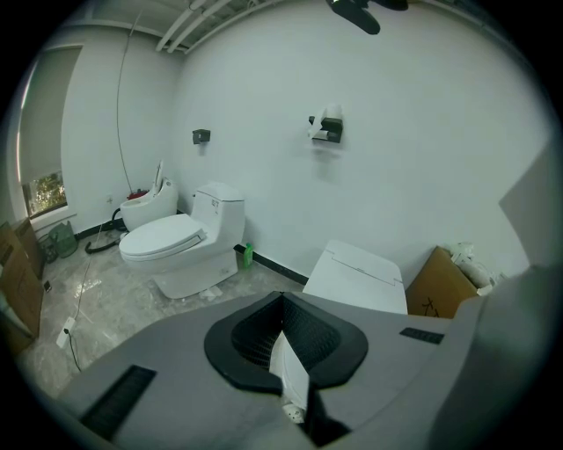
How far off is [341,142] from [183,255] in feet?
3.359

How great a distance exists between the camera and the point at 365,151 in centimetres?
58.6

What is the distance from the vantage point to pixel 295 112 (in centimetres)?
67.4

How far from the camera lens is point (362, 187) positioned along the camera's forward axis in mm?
649

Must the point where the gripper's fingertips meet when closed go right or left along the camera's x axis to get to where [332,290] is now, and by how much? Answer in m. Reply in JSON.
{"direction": "right", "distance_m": 0.158}

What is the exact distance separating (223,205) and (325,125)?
0.685 m

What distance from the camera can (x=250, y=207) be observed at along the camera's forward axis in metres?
1.049

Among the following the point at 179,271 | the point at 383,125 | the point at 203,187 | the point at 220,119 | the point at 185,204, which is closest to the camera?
the point at 383,125

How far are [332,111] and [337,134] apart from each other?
12.6 centimetres

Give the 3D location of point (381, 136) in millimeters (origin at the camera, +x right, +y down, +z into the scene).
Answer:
(518, -458, 521)

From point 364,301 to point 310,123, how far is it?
86.7cm

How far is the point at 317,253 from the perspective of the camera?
2.932 feet

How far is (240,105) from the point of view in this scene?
2.653 feet

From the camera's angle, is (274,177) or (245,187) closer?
(274,177)

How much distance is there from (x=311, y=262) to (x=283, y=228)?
1.050ft

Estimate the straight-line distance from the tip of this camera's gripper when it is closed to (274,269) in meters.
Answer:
1.058

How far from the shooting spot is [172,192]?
1.205 meters

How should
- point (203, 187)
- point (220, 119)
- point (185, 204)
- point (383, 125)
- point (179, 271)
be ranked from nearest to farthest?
point (383, 125) < point (179, 271) < point (203, 187) < point (220, 119) < point (185, 204)

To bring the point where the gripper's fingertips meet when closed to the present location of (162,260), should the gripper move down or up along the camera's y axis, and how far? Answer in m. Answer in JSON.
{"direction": "down", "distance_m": 0.117}

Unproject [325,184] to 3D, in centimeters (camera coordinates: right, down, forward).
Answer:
(25.6, -23.5, 73.7)

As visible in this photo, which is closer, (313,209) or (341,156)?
(341,156)

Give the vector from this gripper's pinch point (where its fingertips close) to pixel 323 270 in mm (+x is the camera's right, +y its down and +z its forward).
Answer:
(150, 123, 372)

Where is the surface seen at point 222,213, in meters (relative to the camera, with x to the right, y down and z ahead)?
(-0.329, -0.062, 0.695)

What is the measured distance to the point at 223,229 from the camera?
729 mm

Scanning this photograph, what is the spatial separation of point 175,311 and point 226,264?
47.0 centimetres

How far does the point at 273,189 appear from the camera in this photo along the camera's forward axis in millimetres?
903

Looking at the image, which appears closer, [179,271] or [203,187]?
[179,271]
